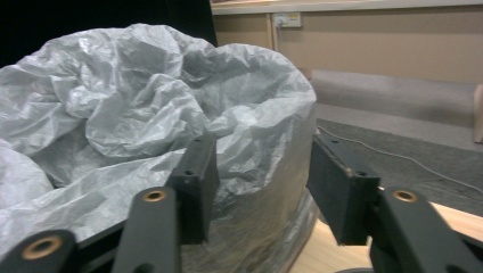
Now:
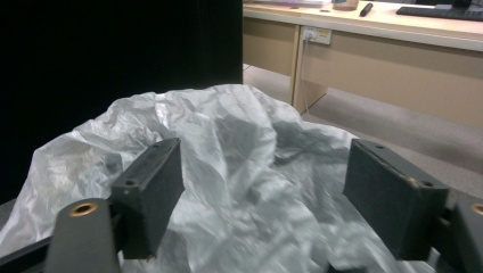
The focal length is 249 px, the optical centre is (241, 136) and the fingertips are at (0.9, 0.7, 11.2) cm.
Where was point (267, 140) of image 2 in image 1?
[175, 62]
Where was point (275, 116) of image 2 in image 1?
[186, 49]
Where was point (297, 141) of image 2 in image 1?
[206, 66]
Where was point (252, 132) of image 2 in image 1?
[162, 57]
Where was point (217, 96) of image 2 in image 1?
[131, 30]
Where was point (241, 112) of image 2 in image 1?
[151, 41]
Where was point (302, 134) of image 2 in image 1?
[208, 60]
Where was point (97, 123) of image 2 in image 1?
[32, 57]
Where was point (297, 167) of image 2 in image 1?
[208, 87]
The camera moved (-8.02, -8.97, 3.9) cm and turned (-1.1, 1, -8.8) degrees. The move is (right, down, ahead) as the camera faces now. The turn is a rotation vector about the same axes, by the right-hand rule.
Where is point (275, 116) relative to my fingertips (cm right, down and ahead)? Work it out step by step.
In image 1: (186, 49)
Lens distortion: small
Without the rotation = (186, 49) rotated by (1.1, -1, 8.8) degrees = (196, 35)
Parallax in y = 35 - 116 = -81 px
Pixels from centre = 35 - 136 = -101 px
Depth = (focal length · move down - pixels from centre · move ahead) / parallax = (249 · (-8.97) - (-101) · 3.9) / (-81) = (-2233.53 - (-393.9)) / (-81) = -1839.63 / (-81) = 22.7 cm
Right of the camera = (x - centre x) · depth / focal length = (275 - 241) · 22.7 / 249 = 3.1 cm
Down from the camera = (y - centre y) · depth / focal length = (116 - 136) · 22.7 / 249 = -1.8 cm
Offset = (right, down, depth) - fingertips = (3.1, -1.8, 22.7) - (0.9, 0.7, 11.2) = (2.2, -2.5, 11.5) cm
Is that point where the fingertips would close? no
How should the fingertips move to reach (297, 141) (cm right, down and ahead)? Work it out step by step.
In image 1: (206, 66)
Lens distortion: small
Without the rotation = (206, 66) rotated by (1.1, -1, 8.8) degrees = (213, 56)
Parallax in y = 56 - 141 = -85 px
Pixels from centre = 56 - 136 = -80 px
Depth = (focal length · move down - pixels from centre · move ahead) / parallax = (249 · (-8.97) - (-80) · 3.9) / (-85) = (-2233.53 - (-312)) / (-85) = -1921.53 / (-85) = 22.6 cm
Right of the camera = (x - centre x) · depth / focal length = (297 - 241) · 22.6 / 249 = 5.1 cm
Down from the camera = (y - centre y) · depth / focal length = (141 - 136) · 22.6 / 249 = 0.5 cm
Offset = (right, down, depth) - fingertips = (5.1, 0.5, 22.6) - (0.9, 0.7, 11.2) = (4.2, -0.2, 11.4) cm
Is that point where the fingertips would close? no
